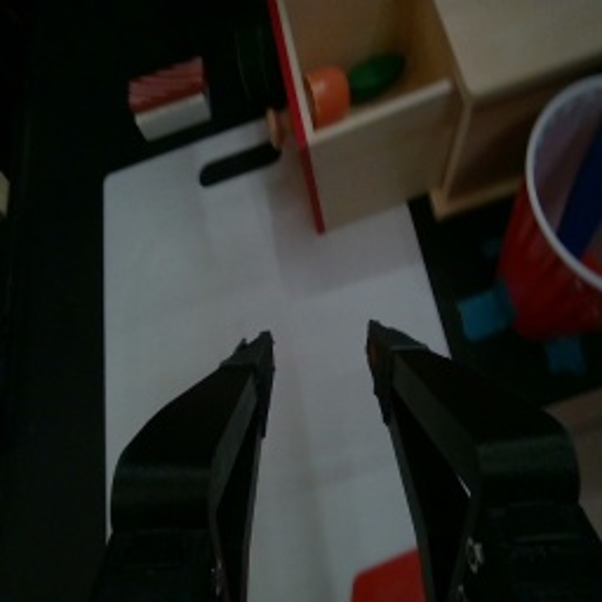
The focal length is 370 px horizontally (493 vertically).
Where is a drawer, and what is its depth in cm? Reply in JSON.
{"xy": [391, 149], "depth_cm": 25.2}
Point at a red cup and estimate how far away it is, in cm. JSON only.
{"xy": [553, 292], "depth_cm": 20.0}
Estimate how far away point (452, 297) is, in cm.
28.2
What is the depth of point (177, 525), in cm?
7.1
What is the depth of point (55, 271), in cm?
35.1
